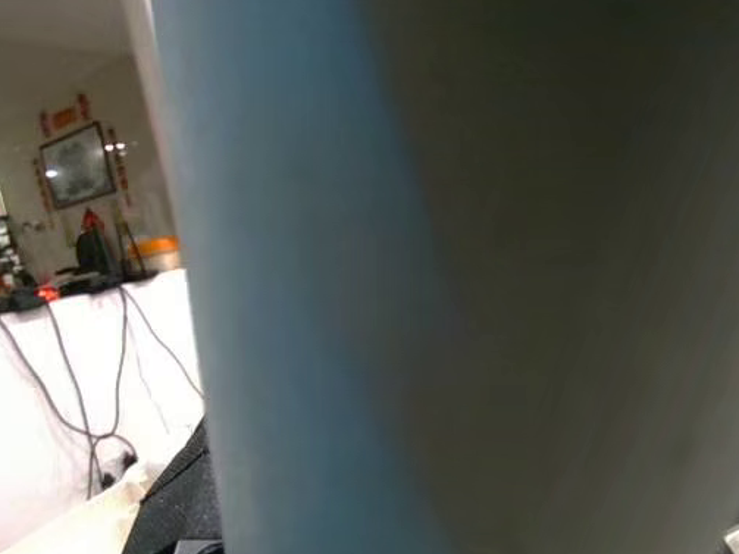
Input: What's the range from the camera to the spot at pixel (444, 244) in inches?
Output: 1.9 inches.
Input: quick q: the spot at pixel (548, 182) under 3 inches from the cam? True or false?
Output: True.
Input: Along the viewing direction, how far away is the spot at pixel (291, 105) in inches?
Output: 1.9 inches.
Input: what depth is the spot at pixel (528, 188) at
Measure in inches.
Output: 1.9 inches.
